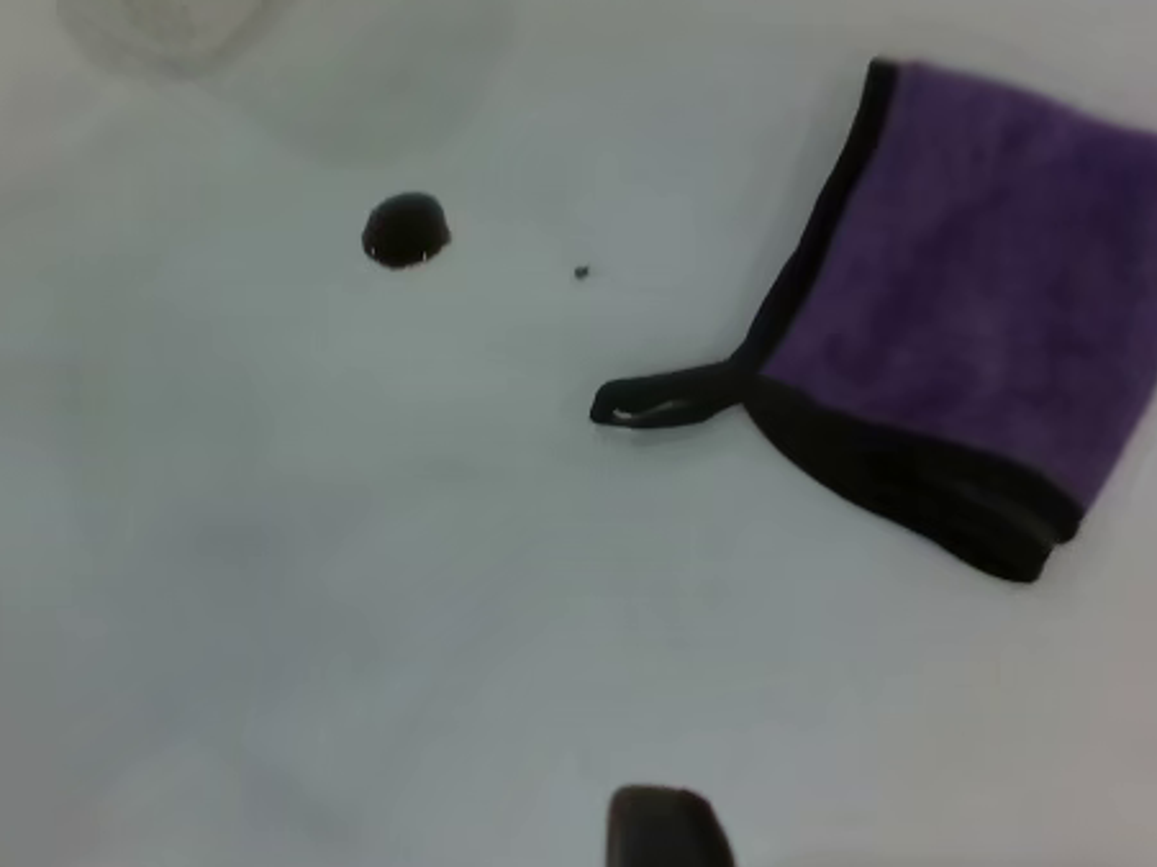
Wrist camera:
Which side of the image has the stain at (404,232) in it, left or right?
left
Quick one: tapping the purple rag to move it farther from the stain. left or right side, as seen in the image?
left
